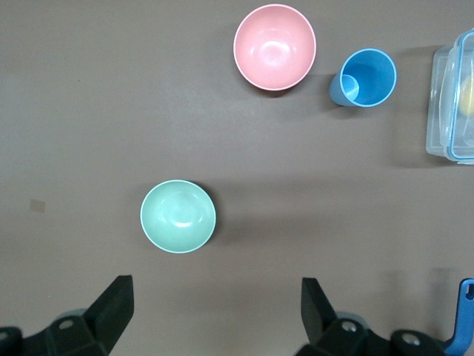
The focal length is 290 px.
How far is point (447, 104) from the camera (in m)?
0.471
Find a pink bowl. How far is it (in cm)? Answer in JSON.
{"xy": [275, 38], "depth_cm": 49.8}
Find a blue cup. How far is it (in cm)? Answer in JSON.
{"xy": [364, 81], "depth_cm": 49.3}
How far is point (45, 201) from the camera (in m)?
0.566
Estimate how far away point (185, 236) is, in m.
0.549
